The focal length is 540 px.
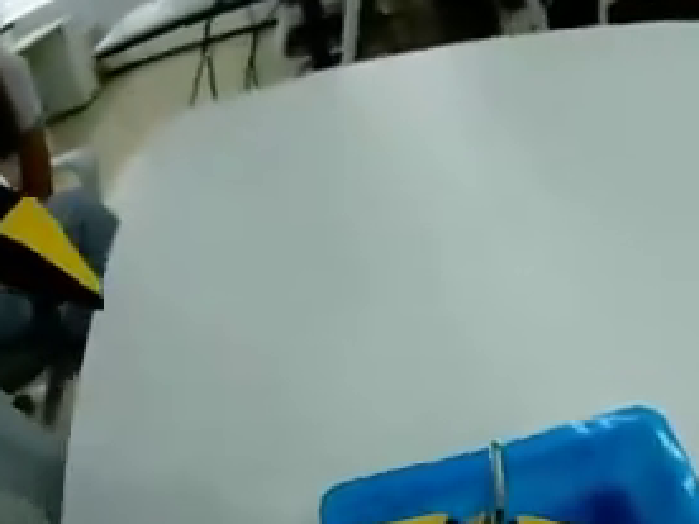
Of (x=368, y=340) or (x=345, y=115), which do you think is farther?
(x=345, y=115)

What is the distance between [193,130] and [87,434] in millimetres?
392

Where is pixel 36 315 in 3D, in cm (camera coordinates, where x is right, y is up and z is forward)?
(-52.0, -8.4, 77.0)

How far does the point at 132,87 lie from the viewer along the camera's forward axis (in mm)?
3577

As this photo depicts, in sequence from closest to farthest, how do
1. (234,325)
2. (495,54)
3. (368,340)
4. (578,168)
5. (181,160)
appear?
(368,340), (234,325), (578,168), (181,160), (495,54)

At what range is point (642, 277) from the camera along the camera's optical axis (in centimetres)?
27.7

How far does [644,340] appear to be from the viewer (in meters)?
0.243

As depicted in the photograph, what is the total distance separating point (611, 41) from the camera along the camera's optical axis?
1.968ft

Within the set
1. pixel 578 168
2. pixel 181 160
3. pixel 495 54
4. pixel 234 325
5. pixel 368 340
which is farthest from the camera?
pixel 495 54

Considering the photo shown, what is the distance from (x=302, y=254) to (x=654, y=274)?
224 millimetres

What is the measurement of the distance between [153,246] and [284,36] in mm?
1987

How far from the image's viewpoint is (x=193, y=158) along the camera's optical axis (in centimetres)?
52.1

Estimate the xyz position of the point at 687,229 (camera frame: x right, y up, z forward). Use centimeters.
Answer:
(21.8, 2.2, 29.9)

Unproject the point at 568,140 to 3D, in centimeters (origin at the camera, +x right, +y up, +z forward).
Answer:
(17.9, 10.3, 41.2)

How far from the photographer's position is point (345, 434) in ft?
0.804

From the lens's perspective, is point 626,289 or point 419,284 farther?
point 419,284

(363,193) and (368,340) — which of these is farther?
(363,193)

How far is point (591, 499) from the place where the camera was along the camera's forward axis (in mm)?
183

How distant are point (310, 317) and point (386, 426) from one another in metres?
0.090

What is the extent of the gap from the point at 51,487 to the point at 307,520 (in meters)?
0.158

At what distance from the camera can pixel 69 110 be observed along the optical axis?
355.7 cm

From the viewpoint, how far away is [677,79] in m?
0.483

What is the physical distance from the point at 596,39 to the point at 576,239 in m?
0.450
